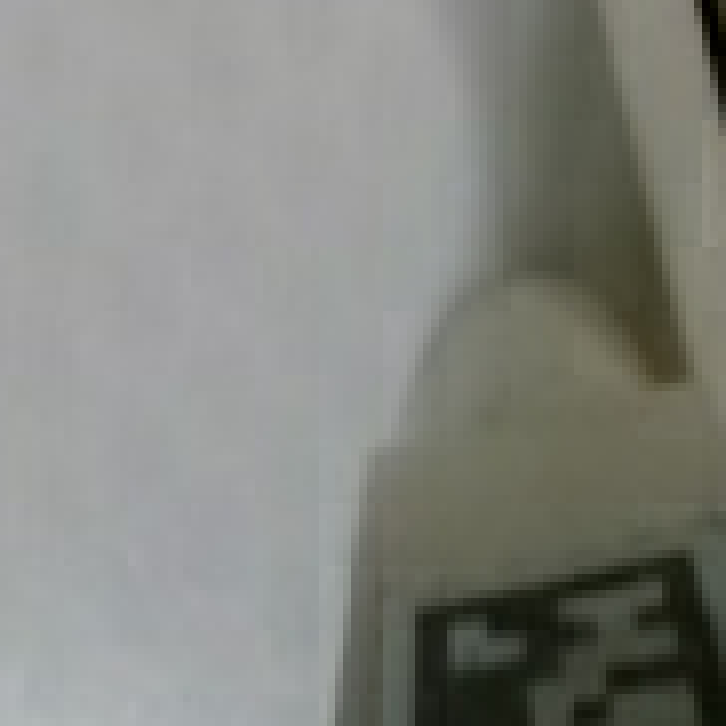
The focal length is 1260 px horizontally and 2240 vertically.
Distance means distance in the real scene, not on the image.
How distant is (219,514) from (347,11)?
0.109 feet

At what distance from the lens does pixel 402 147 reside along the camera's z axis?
129 mm

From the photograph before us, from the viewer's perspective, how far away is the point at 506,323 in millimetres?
126

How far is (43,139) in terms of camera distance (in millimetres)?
132

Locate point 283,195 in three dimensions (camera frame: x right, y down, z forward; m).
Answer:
(-0.008, -0.010, 0.131)

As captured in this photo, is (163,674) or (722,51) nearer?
(722,51)

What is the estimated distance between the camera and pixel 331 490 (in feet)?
0.444

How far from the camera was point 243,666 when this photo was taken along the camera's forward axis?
0.456 feet

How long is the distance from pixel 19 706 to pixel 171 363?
0.028 m

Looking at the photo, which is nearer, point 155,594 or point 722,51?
point 722,51

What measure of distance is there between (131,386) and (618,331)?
51mm

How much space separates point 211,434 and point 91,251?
0.052 feet

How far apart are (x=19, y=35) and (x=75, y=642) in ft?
0.119

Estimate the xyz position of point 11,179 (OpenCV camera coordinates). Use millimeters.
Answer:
(-35, -10, 133)

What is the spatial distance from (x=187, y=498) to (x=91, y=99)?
25 millimetres

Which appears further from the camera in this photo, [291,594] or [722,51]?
[291,594]

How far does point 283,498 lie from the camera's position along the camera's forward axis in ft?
0.446

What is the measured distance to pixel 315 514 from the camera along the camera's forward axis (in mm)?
136

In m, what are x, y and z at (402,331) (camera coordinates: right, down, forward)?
(0.004, -0.002, 0.132)

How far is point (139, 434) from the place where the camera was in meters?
0.136

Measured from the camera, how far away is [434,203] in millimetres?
130
